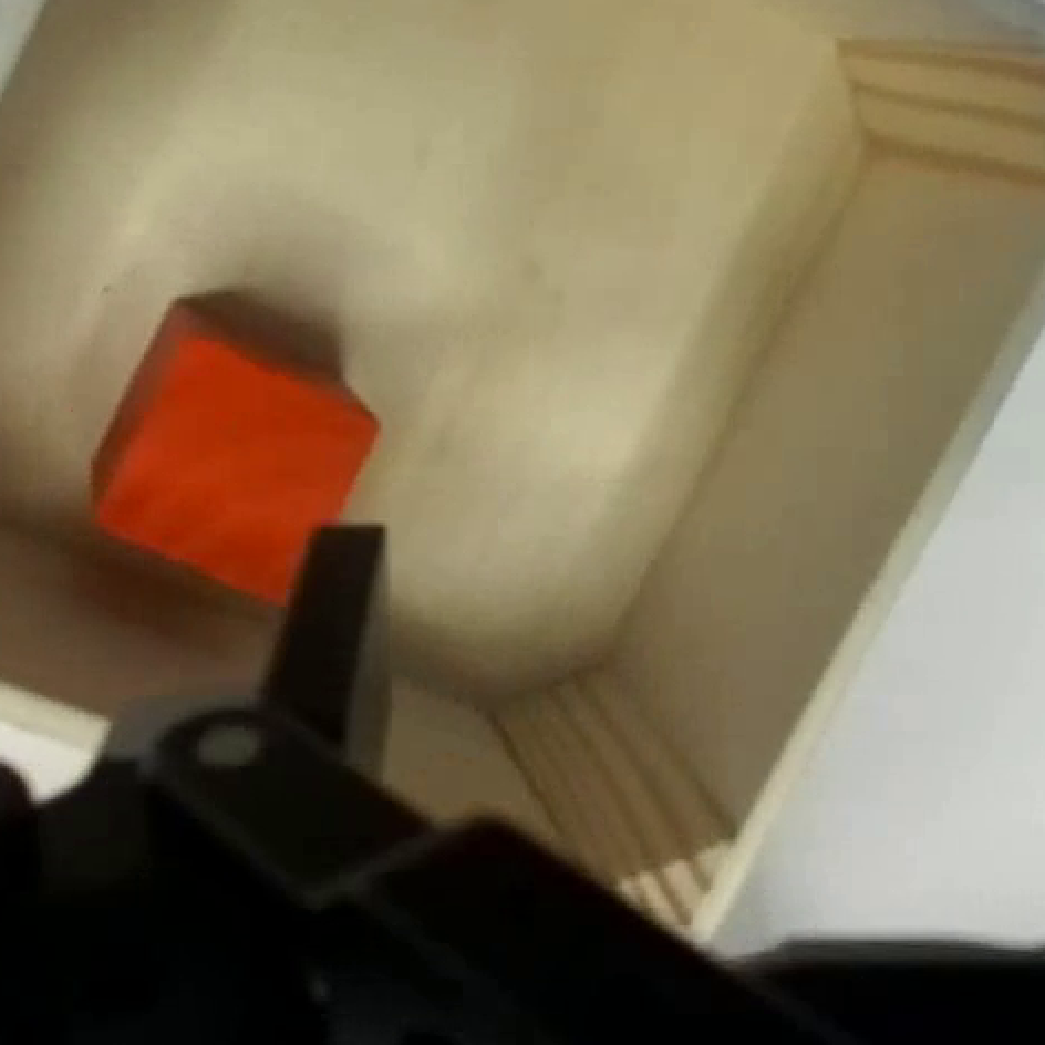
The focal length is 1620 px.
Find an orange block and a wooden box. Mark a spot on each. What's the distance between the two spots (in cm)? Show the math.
Orange block: pixel (238, 441), depth ≈ 21.7 cm
Wooden box: pixel (503, 80), depth ≈ 24.6 cm
Offset across the image ≈ 6.5 cm
Depth offset = 24.6 − 21.7 = 2.9 cm
Total distance = √(offset across the image² + depth offset²) = √(6.5² + 2.9²) = 7.1 cm
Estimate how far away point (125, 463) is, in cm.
21.6
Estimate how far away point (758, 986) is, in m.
0.083
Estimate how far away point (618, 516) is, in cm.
26.9
